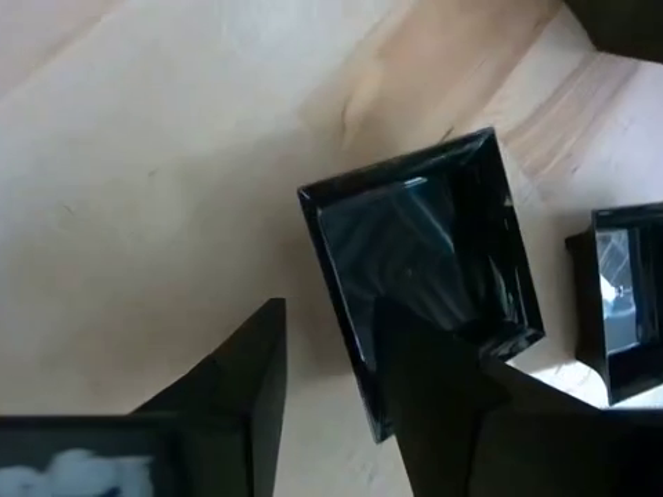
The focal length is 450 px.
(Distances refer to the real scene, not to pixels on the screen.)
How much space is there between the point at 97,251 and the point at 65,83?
35 mm

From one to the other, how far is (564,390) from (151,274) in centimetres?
14.3

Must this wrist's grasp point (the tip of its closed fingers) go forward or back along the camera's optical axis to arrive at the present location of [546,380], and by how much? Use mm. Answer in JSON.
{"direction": "forward", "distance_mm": 48}

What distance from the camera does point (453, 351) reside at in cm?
7.8

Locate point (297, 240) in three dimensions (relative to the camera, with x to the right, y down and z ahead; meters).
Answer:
(-0.009, -0.002, 0.113)

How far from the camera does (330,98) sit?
11.8 centimetres

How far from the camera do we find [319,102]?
0.383ft

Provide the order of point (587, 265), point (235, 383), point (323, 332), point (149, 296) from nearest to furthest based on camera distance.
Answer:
point (235, 383) < point (149, 296) < point (323, 332) < point (587, 265)

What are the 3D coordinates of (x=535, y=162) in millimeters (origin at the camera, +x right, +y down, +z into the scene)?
(68, -29, 156)

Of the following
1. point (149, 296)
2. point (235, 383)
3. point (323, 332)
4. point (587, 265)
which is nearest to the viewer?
point (235, 383)

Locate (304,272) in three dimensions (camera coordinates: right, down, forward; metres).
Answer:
(-0.007, 0.006, 0.114)

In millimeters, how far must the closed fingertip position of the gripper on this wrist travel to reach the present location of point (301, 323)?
10

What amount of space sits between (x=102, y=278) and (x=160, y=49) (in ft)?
0.172

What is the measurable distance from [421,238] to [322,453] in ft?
0.207

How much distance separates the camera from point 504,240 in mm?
127

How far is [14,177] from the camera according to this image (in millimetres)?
84

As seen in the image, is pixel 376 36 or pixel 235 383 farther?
pixel 376 36

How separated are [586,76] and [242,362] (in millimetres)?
166

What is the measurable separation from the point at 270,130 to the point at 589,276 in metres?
0.116

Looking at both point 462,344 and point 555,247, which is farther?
point 555,247

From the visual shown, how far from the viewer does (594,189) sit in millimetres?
171

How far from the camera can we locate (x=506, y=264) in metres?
0.129

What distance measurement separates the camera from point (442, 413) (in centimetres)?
7.1

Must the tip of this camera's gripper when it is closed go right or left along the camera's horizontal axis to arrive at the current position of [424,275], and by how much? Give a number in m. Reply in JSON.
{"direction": "right", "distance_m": 0.024}

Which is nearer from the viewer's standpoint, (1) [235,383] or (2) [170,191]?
(1) [235,383]

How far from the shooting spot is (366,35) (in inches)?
4.88

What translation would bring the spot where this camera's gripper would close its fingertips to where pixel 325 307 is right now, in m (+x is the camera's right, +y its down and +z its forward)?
(-0.004, -0.003, 0.007)
